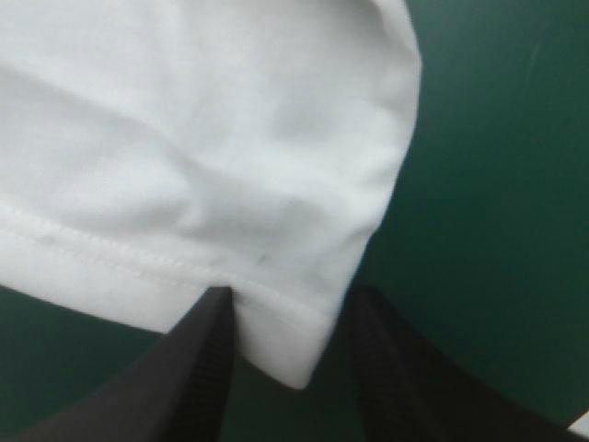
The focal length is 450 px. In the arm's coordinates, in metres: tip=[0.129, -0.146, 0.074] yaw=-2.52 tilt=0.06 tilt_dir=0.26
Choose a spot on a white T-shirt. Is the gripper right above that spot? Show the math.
White T-shirt: at (185, 166)
Spot straight below the gripper: (297, 317)
Gap right in the picture ≈ -0.025 m
Gap up in the picture ≈ 0.042 m
Picture right, in the arm's axes = (cos(yaw), sin(yaw)) = (cos(-2.52), sin(-2.52)) = (-0.813, -0.582)
Picture up, in the arm's axes = (-sin(yaw), cos(yaw)) = (0.582, -0.813)
Move = gap right × picture right + gap up × picture up = -0.025 × (-0.813, -0.582) + 0.042 × (0.582, -0.813) = (0.045, -0.020) m
Goal = tip + move = (0.129, -0.146) + (0.045, -0.020) = (0.174, -0.166) m
Length of the move = √(0.045² + (-0.020)²) = 0.049 m
Lined up (within 0.02 m)? 0.049 ≥ 0.02, so no
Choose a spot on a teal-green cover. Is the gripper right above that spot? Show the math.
Teal-green cover: at (497, 184)
Spot straight below the gripper: (297, 317)
Gap right in the picture ≈ 0.045 m
Gap up in the picture ≈ 0.038 m
Picture right, in the arm's axes = (cos(yaw), sin(yaw)) = (cos(-2.52), sin(-2.52)) = (-0.813, -0.582)
Picture up, in the arm's axes = (-sin(yaw), cos(yaw)) = (0.582, -0.813)
Move = gap right × picture right + gap up × picture up = 0.045 × (-0.813, -0.582) + 0.038 × (0.582, -0.813) = (-0.014, -0.057) m
Goal = tip + move = (0.129, -0.146) + (-0.014, -0.057) = (0.115, -0.203) m
Length of the move = √((-0.014)² + (-0.057)²) = 0.059 m
Lined up (within 0.02 m)? 0.059 ≥ 0.02, so no
